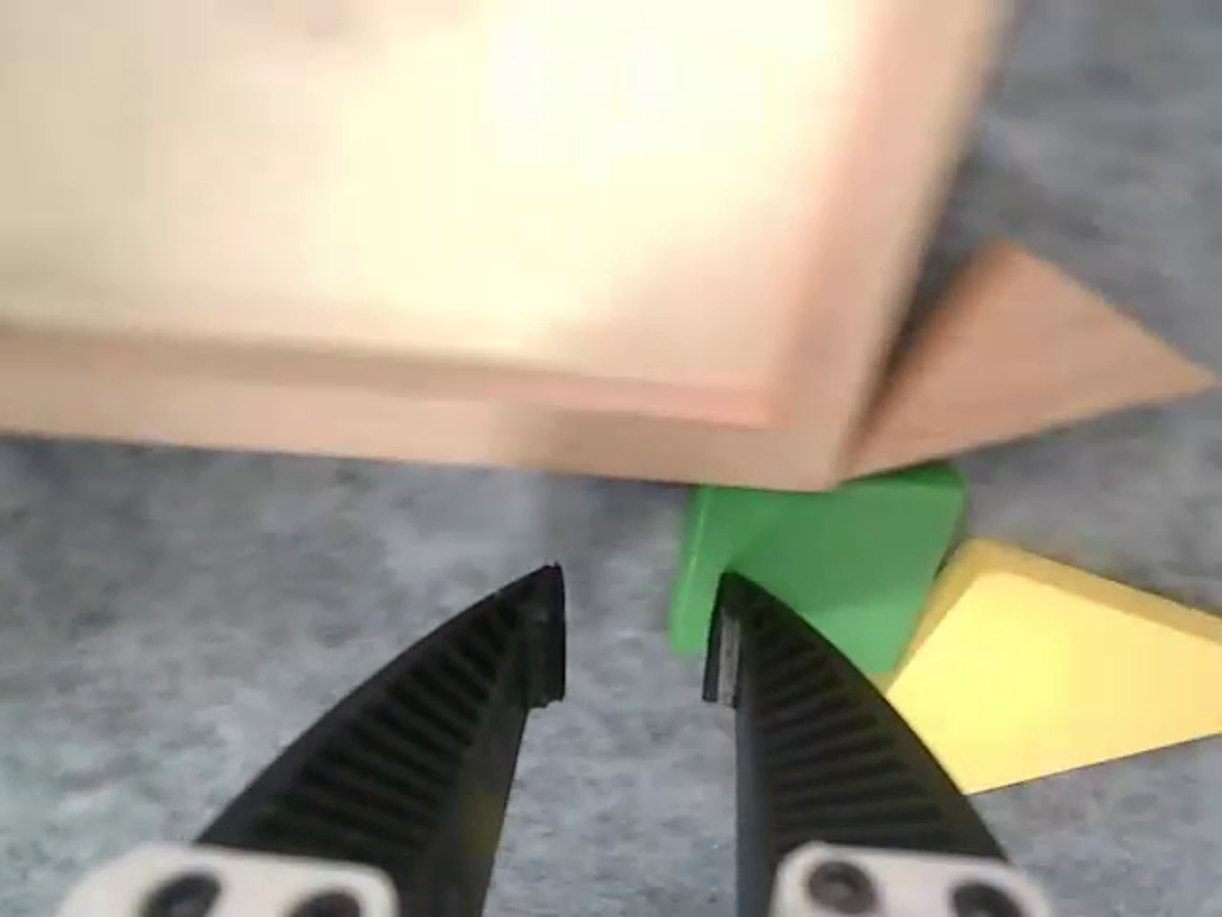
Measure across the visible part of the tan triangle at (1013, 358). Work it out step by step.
Real size ≈ 2.2 cm
Edge pixels: (986, 252), (1032, 432)
Size in pixels = √((1032 − 986)² + (432 − 252)²) = 186 px
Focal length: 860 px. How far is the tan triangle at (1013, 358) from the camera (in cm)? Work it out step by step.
Depth = focal length × real size / size in pixels = 860 × 2.2 / 186 = 10.2 cm
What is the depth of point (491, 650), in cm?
10.7
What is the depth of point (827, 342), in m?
0.10
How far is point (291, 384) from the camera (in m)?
0.11
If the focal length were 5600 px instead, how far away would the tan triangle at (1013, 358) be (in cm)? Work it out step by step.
Depth = focal length × real size / size in pixels = 5600 × 2.2 / 186 = 66.2 cm
